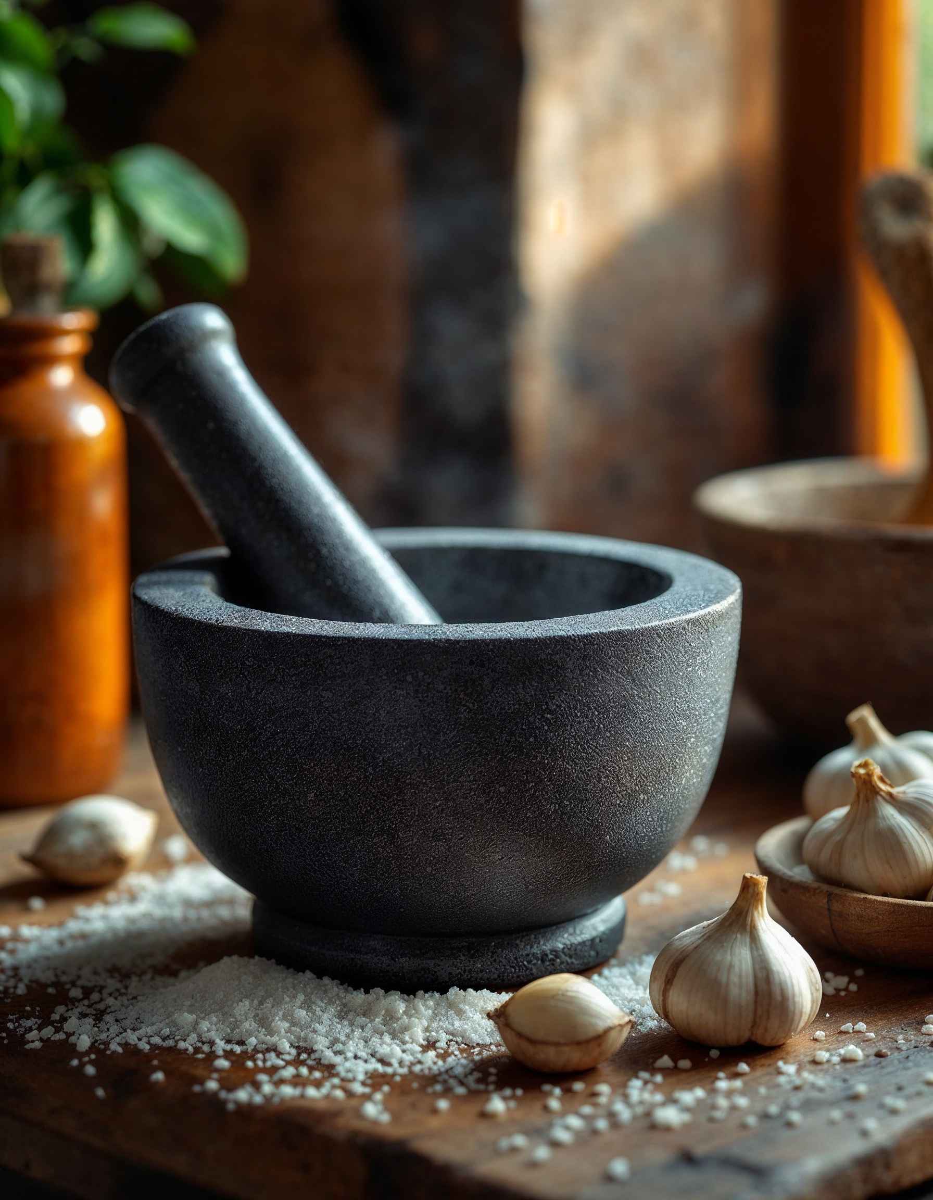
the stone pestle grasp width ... 35 mm
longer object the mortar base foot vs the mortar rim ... The mortar rim
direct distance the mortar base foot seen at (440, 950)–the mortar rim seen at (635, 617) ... 109 mm
